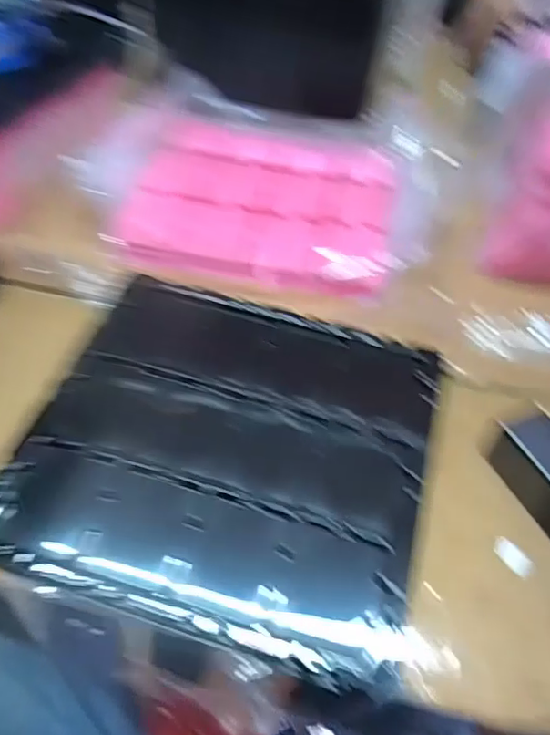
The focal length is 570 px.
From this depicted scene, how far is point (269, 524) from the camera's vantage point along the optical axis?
1.665ft

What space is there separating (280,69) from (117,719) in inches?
42.93

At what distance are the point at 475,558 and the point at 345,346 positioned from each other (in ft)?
0.796

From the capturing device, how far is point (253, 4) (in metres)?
1.041

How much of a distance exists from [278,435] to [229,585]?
0.144 m

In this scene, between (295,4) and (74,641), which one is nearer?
(74,641)

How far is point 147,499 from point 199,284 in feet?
0.861

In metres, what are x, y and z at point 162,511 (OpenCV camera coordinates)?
(-0.100, 0.128, 0.506)

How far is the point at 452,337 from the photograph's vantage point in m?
0.626

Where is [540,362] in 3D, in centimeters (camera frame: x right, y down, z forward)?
(28.5, -0.5, 61.0)

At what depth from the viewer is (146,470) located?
0.513 meters

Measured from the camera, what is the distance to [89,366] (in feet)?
1.867

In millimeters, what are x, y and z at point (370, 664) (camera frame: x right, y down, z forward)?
(70, 218, 417)

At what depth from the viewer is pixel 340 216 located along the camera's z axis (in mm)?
696

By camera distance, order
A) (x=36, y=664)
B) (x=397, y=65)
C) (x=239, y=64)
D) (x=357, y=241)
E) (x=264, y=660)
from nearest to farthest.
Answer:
1. (x=264, y=660)
2. (x=36, y=664)
3. (x=357, y=241)
4. (x=397, y=65)
5. (x=239, y=64)

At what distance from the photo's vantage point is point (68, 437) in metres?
0.531

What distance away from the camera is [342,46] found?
1057 millimetres

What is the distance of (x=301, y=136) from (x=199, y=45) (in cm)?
46.6

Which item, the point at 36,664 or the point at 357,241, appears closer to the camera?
the point at 36,664

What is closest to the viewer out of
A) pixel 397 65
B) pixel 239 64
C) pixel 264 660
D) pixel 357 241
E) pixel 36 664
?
pixel 264 660

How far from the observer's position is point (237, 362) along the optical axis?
594 mm

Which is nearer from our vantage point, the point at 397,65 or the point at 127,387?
the point at 127,387

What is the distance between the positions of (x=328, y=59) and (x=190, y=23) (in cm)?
26.7
